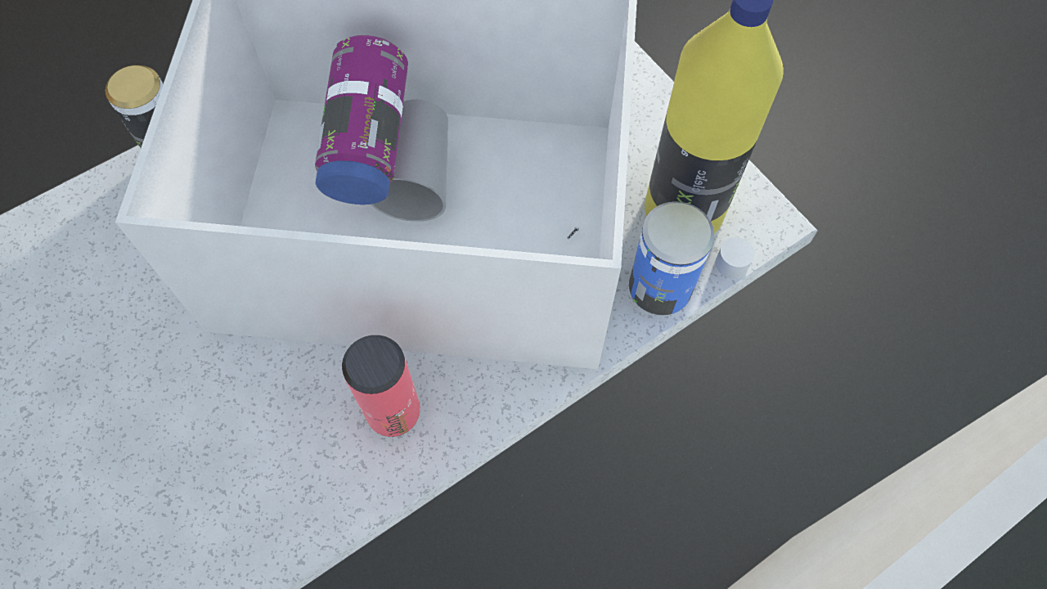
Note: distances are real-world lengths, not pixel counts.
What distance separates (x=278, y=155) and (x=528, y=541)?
0.836 metres

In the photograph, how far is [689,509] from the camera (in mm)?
1532

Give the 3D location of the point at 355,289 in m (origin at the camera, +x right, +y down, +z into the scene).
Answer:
(-0.146, -0.005, 0.758)

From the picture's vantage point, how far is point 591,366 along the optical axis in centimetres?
86.7

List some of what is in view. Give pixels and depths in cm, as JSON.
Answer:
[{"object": "cup", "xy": [419, 164], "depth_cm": 88.1}, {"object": "jar", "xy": [361, 120], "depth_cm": 81.7}]

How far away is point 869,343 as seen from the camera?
5.478ft

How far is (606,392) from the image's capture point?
5.331 feet

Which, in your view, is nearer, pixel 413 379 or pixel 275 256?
pixel 275 256

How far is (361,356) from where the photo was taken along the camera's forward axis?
2.410 ft

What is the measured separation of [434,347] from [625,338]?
0.193m

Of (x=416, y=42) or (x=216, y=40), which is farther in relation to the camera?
(x=416, y=42)

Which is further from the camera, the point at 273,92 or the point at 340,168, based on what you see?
the point at 273,92

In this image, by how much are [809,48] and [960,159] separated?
1.346ft

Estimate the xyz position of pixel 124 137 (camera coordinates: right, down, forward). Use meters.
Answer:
(-0.853, -0.337, 1.868)

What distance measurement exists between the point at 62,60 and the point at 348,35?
1.381 m

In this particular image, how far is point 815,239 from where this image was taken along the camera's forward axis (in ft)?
5.798

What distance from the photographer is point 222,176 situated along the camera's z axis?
2.885 ft

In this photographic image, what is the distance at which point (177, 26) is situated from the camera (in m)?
2.000
